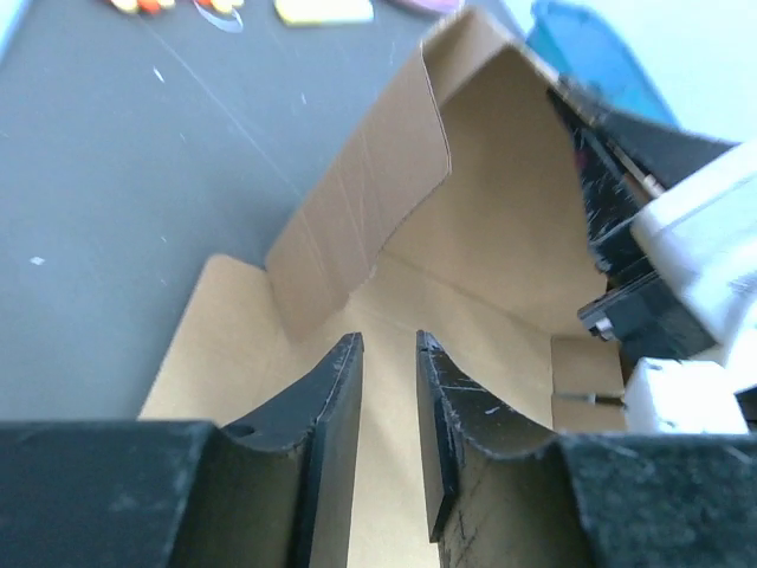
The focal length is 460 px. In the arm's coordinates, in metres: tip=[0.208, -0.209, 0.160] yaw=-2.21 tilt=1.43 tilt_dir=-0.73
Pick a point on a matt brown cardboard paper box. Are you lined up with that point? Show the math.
Matt brown cardboard paper box: at (442, 227)
Going straight down, the gripper lands at: (251, 431)
Gap right in the picture ~ 0.099 m
Gap up in the picture ~ 0.145 m
Picture right, in the arm's axes = (cos(yaw), sin(yaw)) = (cos(-2.21), sin(-2.21)) = (-0.597, -0.803)
Picture up, in the arm's axes = (-sin(yaw), cos(yaw)) = (0.803, -0.597)
Move = gap right * picture right + gap up * picture up = 0.099 * (-0.597, -0.803) + 0.145 * (0.803, -0.597) = (0.057, -0.166) m
Target = tip + move = (0.208, -0.209) + (0.057, -0.166) = (0.265, -0.375) m
Distance to move = sqrt(0.057**2 + (-0.166)**2) = 0.176 m
Lined up (within 0.02 m)? 0.176 >= 0.02, so no
